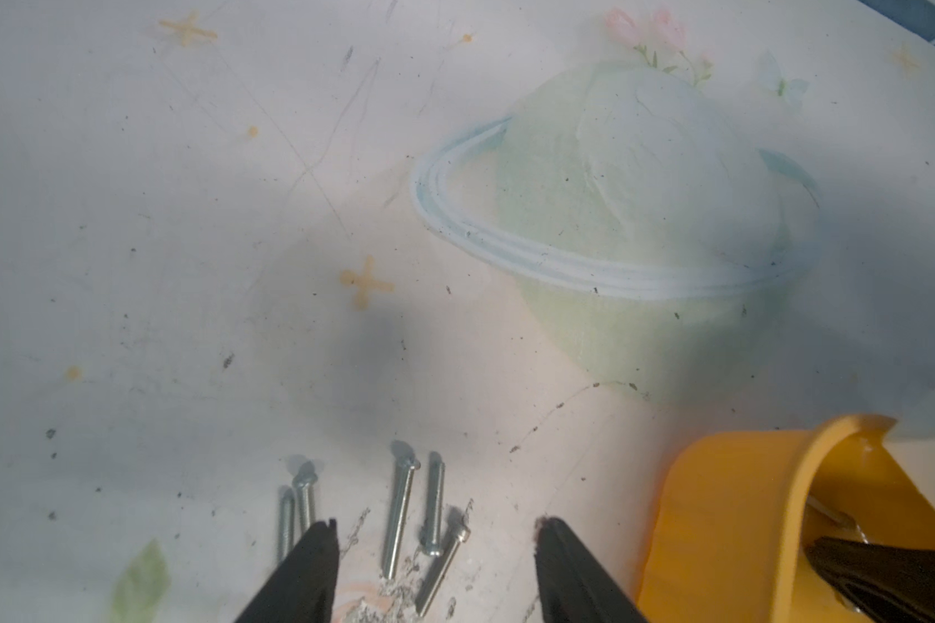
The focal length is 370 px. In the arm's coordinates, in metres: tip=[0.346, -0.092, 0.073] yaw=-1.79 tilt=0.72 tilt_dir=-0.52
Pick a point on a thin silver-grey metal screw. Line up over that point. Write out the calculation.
Thin silver-grey metal screw: at (405, 464)
Going straight down, the gripper lands at: (398, 476)
Offset right in the picture ≈ 0.002 m
Offset up in the picture ≈ 0.005 m
Picture right, in the arm's axes = (cos(yaw), sin(yaw)) = (cos(-1.79), sin(-1.79)) = (-0.217, -0.976)
Picture up, in the arm's axes = (-sin(yaw), cos(yaw)) = (0.976, -0.217)
Move = offset right × picture right + offset up × picture up = 0.002 × (-0.217, -0.976) + 0.005 × (0.976, -0.217) = (0.004, -0.003) m
Target = tip + move = (0.346, -0.092) + (0.004, -0.003) = (0.350, -0.095) m
Length of the move = √(0.004² + (-0.003)²) = 0.005 m
Lined up already (within 0.02 m)? 0.005 < 0.02, so yes
